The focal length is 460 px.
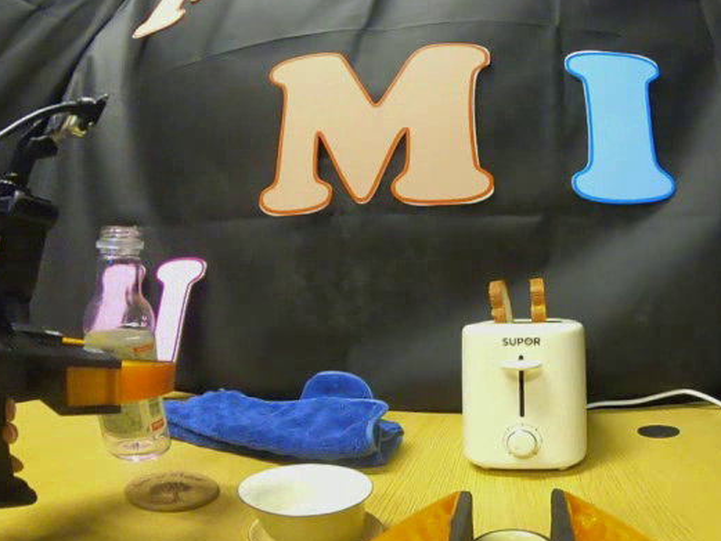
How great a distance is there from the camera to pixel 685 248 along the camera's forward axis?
520 millimetres

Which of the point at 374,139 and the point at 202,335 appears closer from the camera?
the point at 374,139

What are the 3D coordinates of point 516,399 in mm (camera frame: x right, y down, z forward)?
(145, 141, 385)

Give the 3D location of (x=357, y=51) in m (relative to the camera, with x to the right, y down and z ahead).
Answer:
(-0.037, -0.433, 0.702)

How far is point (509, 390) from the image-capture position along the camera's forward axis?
1.278 ft

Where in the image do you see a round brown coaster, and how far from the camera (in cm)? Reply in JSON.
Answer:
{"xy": [173, 489], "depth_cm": 35.8}

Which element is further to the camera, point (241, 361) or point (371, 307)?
point (241, 361)

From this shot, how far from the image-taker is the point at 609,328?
1.844 ft

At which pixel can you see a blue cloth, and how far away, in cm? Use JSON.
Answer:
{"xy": [281, 425], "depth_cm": 50.3}

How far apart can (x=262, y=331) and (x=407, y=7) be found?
0.70 metres

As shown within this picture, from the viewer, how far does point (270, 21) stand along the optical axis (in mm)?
781

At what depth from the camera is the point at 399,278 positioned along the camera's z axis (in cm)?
68.2

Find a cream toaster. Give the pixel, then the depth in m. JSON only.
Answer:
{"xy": [523, 393], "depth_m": 0.382}

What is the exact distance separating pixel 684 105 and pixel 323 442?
0.77 m

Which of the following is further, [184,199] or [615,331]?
[184,199]

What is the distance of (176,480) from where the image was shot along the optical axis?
37.9 centimetres

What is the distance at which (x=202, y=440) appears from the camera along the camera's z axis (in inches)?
20.18

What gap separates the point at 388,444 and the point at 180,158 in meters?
0.72

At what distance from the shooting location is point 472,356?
42.0cm

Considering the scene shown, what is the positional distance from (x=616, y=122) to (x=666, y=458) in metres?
0.56
